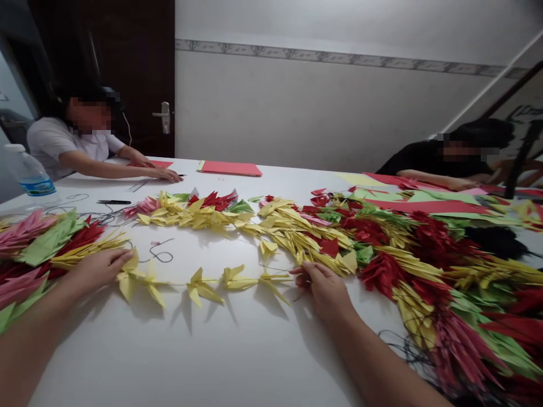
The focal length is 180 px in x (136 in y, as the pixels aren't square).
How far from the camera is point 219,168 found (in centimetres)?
95.3

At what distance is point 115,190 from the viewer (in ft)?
1.68

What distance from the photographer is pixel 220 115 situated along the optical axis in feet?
6.15

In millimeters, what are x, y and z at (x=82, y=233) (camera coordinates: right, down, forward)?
(-394, 89, 272)

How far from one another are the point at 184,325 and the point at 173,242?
0.20m

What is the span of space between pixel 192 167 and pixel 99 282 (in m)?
0.85

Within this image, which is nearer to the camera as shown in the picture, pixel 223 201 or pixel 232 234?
pixel 232 234

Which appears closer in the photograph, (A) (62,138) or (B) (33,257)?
(B) (33,257)

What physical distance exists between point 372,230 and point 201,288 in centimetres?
47.7

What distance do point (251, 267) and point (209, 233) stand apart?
0.495 ft

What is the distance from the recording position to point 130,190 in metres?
0.54

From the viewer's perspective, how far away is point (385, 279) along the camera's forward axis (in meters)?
0.44

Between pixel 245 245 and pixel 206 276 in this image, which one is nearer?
pixel 206 276

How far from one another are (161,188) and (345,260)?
25.41 inches

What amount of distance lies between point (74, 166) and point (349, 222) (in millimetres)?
1002

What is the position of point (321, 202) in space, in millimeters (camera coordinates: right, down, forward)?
(168, -6, 779)

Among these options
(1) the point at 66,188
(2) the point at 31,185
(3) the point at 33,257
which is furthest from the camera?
(1) the point at 66,188

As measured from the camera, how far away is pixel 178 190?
0.63 m

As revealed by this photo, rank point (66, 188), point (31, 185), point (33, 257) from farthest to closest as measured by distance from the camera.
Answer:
point (66, 188) → point (31, 185) → point (33, 257)

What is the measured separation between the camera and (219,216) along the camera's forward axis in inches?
17.06

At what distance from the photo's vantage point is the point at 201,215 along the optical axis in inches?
17.92

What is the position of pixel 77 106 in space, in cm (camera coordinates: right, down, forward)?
(-74.1, -52.1, 49.3)

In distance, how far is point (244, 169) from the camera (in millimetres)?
1002
